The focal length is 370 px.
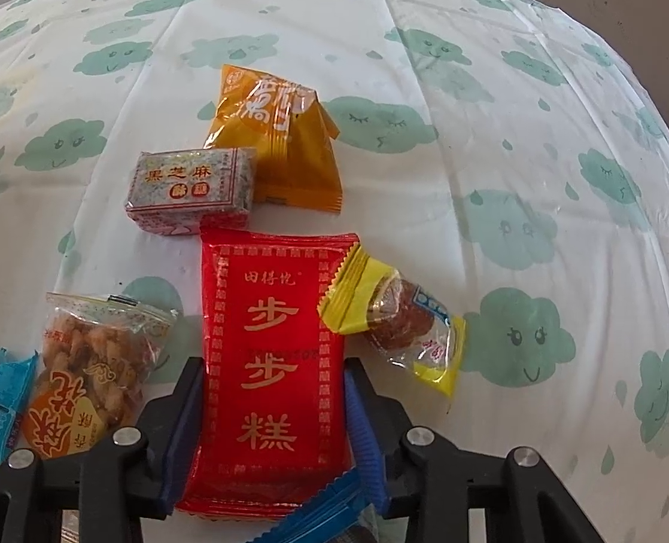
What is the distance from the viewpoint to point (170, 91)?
7.33 inches

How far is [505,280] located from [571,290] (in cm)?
4.3

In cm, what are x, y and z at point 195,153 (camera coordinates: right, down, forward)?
(-5.5, -4.8, 13.6)

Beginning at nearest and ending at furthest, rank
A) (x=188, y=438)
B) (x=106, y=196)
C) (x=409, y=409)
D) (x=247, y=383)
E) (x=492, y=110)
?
(x=188, y=438), (x=247, y=383), (x=409, y=409), (x=106, y=196), (x=492, y=110)

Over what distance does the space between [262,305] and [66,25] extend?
365 millimetres

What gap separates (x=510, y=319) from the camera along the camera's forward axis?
150 millimetres

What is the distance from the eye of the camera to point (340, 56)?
0.215m

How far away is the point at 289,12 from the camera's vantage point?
24.1cm

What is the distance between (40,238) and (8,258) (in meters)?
0.023

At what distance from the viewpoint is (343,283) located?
0.122 m

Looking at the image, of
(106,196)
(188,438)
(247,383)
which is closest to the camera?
(188,438)

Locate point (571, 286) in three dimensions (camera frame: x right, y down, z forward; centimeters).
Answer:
(12.4, 0.8, 16.2)

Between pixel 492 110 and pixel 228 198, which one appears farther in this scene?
pixel 492 110

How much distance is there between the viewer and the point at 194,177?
0.131m

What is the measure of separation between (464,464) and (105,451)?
78mm

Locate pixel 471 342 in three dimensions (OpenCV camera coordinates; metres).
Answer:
(0.058, 0.029, 0.143)

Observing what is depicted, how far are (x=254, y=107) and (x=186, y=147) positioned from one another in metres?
0.050

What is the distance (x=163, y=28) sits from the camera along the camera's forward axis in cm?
22.2

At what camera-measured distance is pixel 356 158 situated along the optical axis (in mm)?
176

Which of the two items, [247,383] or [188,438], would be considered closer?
[188,438]

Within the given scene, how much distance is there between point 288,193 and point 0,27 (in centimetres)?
49.4

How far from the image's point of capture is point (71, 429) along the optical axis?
89 mm

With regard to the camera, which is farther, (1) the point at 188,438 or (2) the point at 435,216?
(2) the point at 435,216
